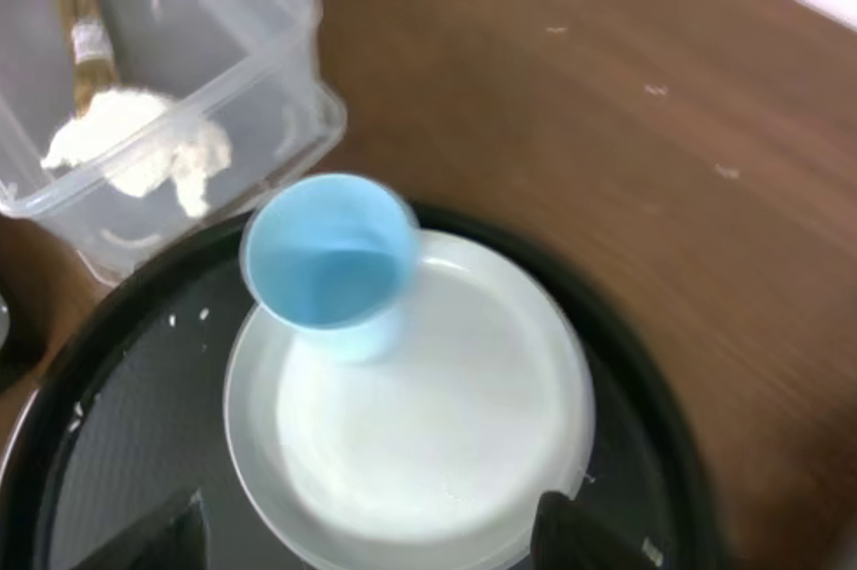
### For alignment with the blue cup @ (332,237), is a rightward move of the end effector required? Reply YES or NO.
NO

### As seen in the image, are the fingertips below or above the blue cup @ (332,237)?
below

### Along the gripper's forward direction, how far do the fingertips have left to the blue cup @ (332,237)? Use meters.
0.208

